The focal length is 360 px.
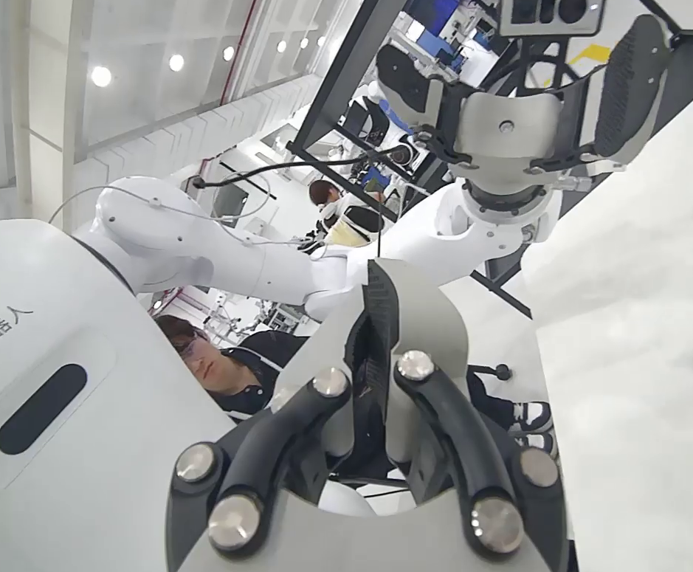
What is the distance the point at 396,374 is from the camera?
0.259 ft

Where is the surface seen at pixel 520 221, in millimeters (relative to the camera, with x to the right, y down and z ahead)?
(150, -52, 299)

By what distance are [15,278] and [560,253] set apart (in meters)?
0.586

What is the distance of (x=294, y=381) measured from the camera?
0.092 m

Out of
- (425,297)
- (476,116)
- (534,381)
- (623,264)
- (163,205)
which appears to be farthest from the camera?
(534,381)

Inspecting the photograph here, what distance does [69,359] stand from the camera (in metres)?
0.279

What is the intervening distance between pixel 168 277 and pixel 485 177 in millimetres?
390

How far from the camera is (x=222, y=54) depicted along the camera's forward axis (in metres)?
4.646

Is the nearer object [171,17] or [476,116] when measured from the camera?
[476,116]

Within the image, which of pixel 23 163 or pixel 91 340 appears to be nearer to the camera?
pixel 91 340

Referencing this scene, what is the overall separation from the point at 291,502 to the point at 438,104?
0.672ft

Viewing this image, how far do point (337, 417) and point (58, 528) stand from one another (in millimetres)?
297

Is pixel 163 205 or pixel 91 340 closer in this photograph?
pixel 91 340

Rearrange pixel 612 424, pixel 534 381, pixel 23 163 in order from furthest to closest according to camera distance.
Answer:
pixel 23 163, pixel 534 381, pixel 612 424

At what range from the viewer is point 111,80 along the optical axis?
3.367 meters

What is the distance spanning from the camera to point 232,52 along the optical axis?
15.669 ft

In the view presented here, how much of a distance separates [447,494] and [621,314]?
37.8 cm

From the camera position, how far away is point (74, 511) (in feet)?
0.878

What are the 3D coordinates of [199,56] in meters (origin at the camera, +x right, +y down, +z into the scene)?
(-1.814, -2.750, 4.311)

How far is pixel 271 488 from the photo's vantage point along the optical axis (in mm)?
67

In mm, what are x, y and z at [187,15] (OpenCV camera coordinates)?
(-1714, -2834, 3694)

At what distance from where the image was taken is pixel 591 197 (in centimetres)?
48.6

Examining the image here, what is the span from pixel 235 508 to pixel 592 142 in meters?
0.199
